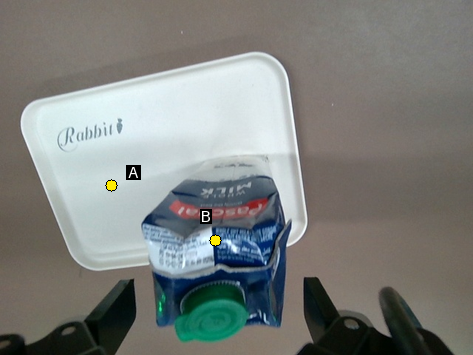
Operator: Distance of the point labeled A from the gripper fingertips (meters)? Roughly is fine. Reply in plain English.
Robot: The point labeled A sits 0.24 metres from the gripper's fingertips.
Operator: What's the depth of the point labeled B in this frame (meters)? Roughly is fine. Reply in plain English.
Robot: The picture puts the point labeled B at a depth of 0.13 metres.
